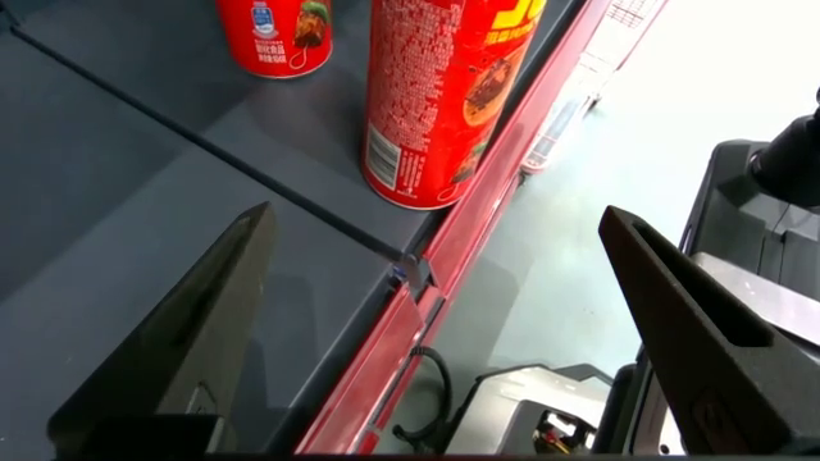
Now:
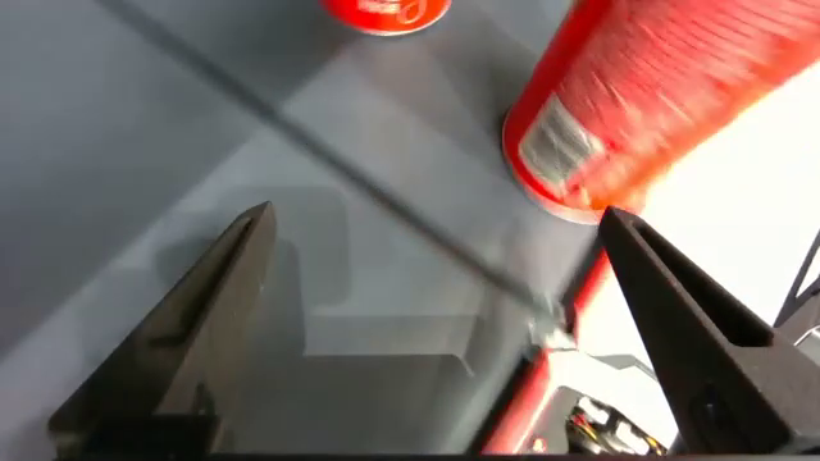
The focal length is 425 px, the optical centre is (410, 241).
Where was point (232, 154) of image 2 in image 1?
[164, 176]
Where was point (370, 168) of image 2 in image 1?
[270, 178]
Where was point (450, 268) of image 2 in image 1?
[330, 241]
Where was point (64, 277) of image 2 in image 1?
[31, 270]
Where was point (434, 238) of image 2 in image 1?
[319, 222]
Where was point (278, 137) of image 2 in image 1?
[200, 162]
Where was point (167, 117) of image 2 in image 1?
[113, 153]
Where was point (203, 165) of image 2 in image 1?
[141, 185]
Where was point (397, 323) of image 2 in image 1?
[289, 281]
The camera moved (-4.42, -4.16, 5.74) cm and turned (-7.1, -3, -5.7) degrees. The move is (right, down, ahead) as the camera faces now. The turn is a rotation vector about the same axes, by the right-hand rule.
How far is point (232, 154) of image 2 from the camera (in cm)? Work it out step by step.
In image 1: (164, 176)
Lens distortion: small
Corrected for the turn = (164, 176) rotated by (7.1, 3, 5.7) degrees = (196, 100)
Shift in y = 100 - 154 = -54 px
Pixels from centre = 100 - 241 = -141 px
Depth = (focal length * move down - pixels from centre * move ahead) / shift = (425 * (-4.16) - (-141) * 5.74) / (-54) = (-1768 - (-809.34)) / (-54) = -958.66 / (-54) = 17.8 cm
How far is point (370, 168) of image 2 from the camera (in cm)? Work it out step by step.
In image 1: (270, 178)
Lens distortion: small
Corrected for the turn = (270, 178) rotated by (7.1, 3, 5.7) degrees = (300, 112)
Shift in x = 300 - 370 = -70 px
Pixels from centre = 300 - 410 = -110 px
Depth = (focal length * move right - pixels from centre * move ahead) / shift = (425 * (-4.42) - (-110) * 5.74) / (-70) = (-1878.5 - (-631.4)) / (-70) = -1247.1 / (-70) = 17.8 cm
